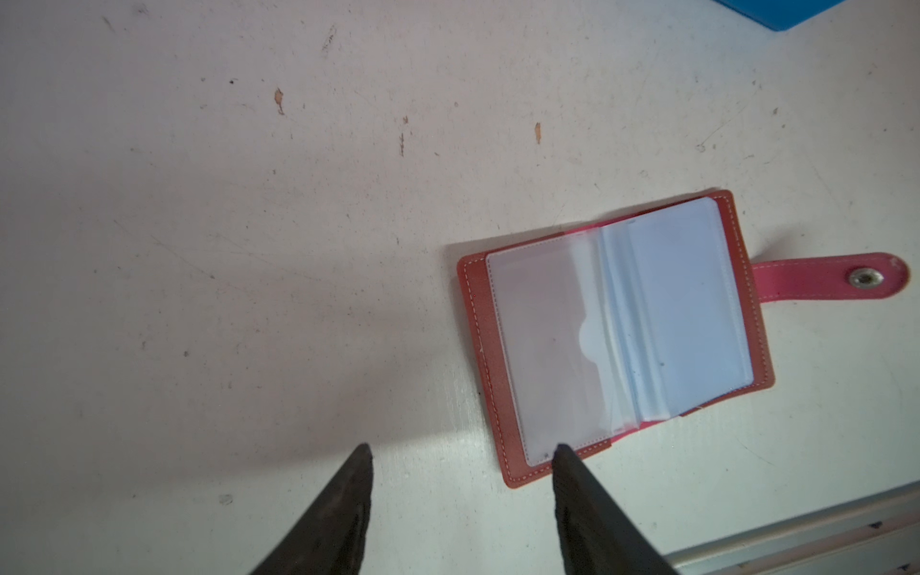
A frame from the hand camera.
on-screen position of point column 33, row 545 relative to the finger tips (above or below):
Below
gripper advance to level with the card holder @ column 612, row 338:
7 centimeters
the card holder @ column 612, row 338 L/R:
Right
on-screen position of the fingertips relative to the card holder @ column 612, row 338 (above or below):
Below
